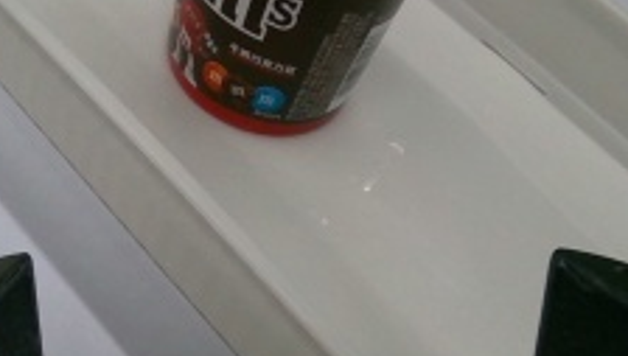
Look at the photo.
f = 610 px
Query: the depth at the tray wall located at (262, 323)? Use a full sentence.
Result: From the viewpoint of this photo, the tray wall located at (262, 323) is 13.5 centimeters away.
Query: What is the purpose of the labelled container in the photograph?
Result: It is normally used to hold candy.
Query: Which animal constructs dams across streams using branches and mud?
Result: The beaver
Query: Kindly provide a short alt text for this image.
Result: A candy container on a white surface, viewed between the black fingers of a gripper.
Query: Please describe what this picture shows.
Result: A dark brown and red candy container stands on a pale, glossy surface with raised edges, while two black gripper tips are visible in the lower corners.
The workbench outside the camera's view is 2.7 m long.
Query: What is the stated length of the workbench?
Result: The workbench is stated to be 2.7 m long.
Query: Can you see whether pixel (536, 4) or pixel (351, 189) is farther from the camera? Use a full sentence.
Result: In terms of distance to the camera, between pixel (536, 4) and pixel (351, 189) the larger belongs to pixel (536, 4).
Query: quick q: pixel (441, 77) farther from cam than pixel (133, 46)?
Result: yes
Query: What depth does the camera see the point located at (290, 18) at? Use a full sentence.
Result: The distance from the camera to the point located at (290, 18) is 16.3 centimeters.
